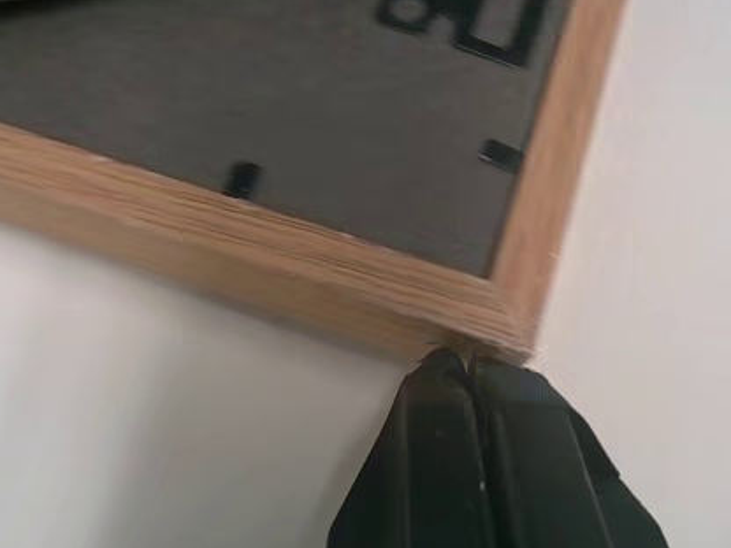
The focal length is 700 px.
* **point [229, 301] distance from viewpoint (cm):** 10.6
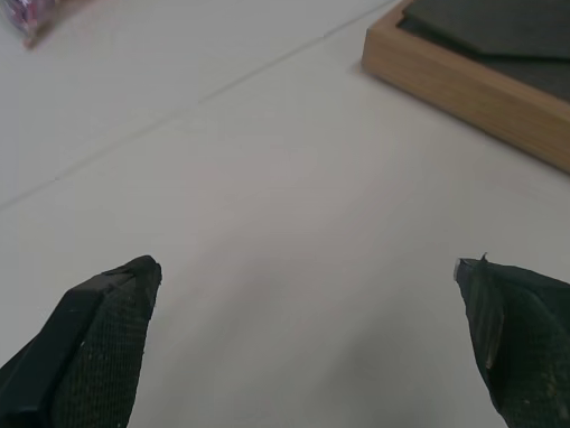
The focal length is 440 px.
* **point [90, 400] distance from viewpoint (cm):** 6.5
